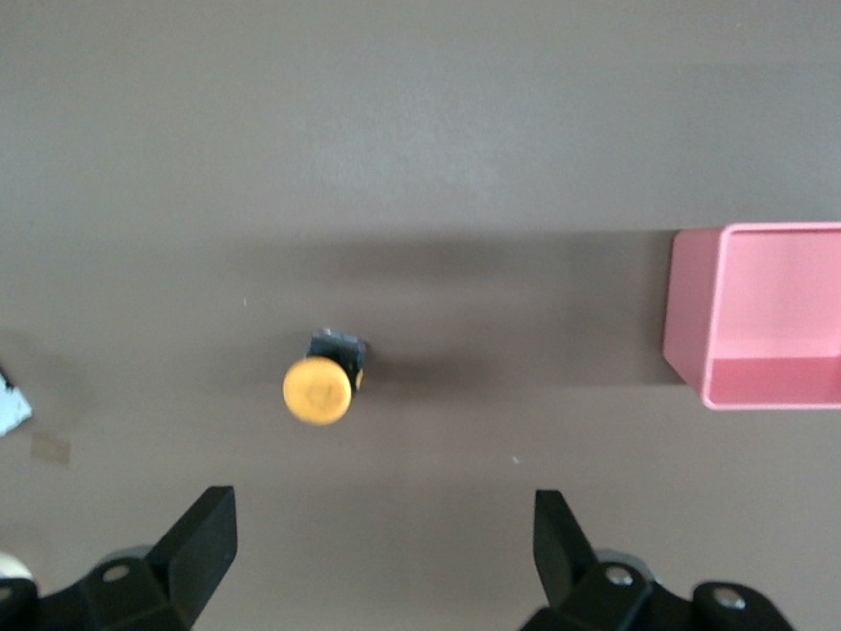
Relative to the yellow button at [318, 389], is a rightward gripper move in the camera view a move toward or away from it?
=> away from
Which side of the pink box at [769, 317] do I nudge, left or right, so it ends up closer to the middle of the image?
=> right
